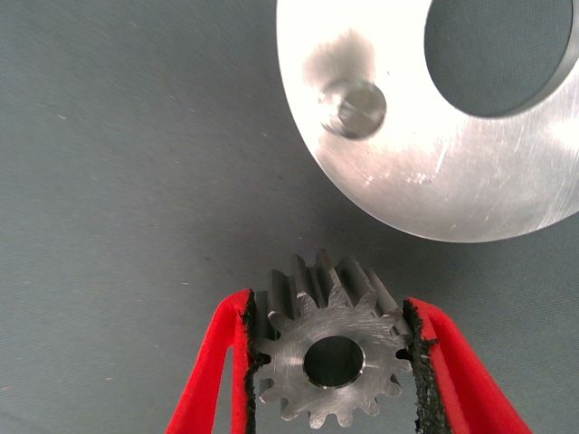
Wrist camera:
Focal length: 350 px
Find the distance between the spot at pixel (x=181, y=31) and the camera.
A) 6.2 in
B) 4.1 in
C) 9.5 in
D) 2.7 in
B

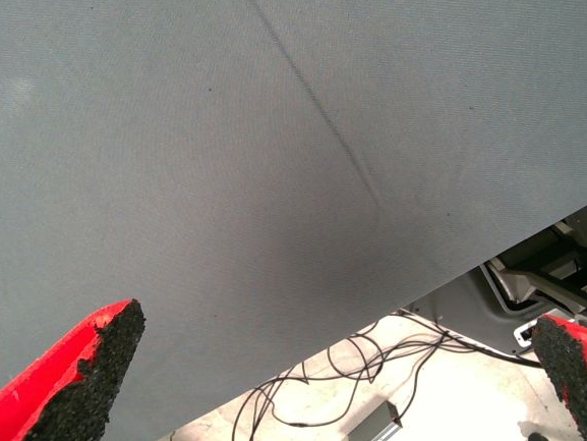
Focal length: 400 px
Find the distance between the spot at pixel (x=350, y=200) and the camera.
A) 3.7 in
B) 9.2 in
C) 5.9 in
B

